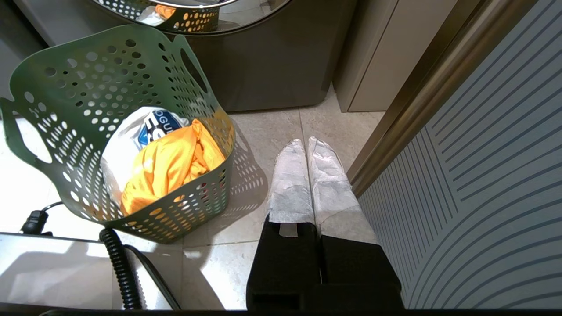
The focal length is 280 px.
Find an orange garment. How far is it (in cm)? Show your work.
Location: (182, 155)
Opposite edges: (124, 187), (212, 138)
Span in pixels = √((212 − 124)² + (187 − 138)²) = 101 px
Actual span ≈ 21.0 cm
Depth = focal length × actual span ÷ span in pixels = 280 × 21.0 ÷ 101 = 58.2 cm
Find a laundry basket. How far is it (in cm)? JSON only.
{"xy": [121, 70], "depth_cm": 62.2}
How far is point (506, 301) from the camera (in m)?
0.240
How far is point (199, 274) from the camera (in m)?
0.644
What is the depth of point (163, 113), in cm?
66.0
